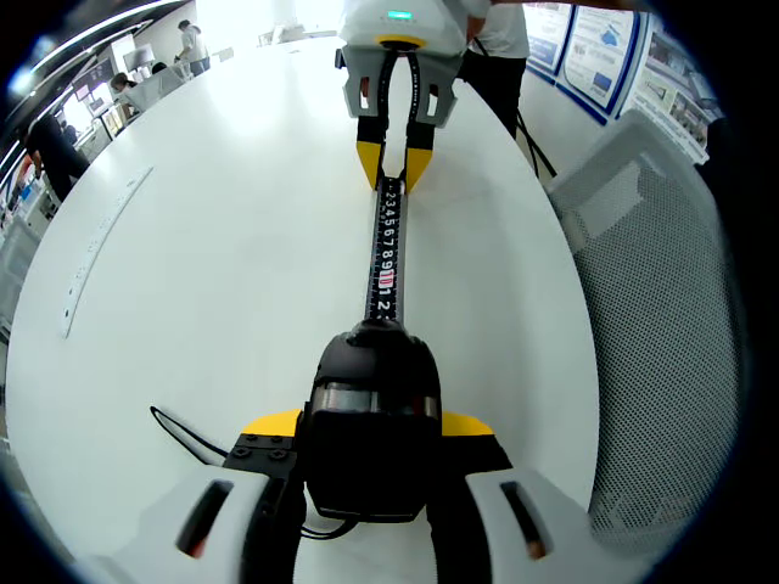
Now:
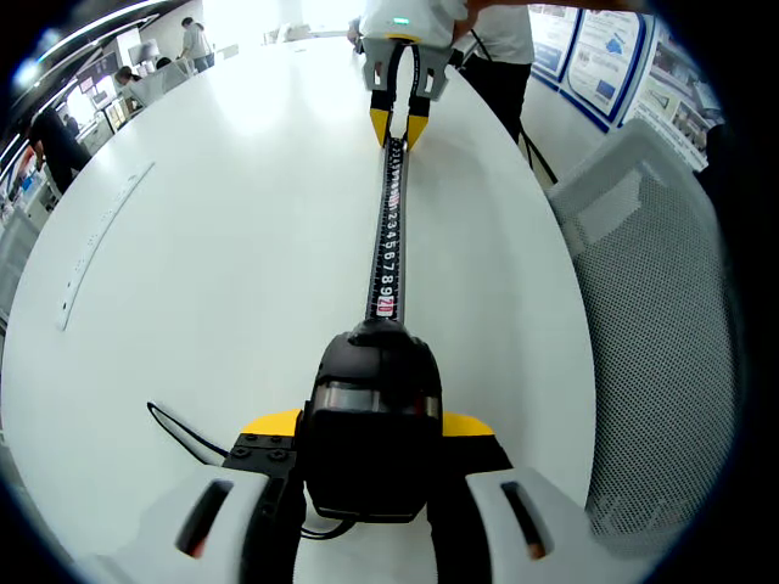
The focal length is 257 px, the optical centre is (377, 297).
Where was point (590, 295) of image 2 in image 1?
[593, 290]
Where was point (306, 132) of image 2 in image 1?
[303, 132]
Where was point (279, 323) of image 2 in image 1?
[278, 324]
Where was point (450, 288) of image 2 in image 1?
[449, 287]
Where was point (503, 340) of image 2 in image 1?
[503, 338]
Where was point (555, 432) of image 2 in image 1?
[558, 430]
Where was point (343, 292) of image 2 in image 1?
[341, 293]
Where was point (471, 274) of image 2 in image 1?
[470, 272]
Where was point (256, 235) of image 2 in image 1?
[254, 237]
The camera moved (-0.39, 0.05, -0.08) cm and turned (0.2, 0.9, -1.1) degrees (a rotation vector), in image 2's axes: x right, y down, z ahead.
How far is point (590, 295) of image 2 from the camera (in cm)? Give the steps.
In image 1: (593, 290)
Lens distortion: too large to triangulate
Estimated depth ~ 20.3 cm
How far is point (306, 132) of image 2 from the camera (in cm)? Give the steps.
In image 1: (303, 132)
Lens distortion: too large to triangulate
Estimated depth ~ 27.0 cm
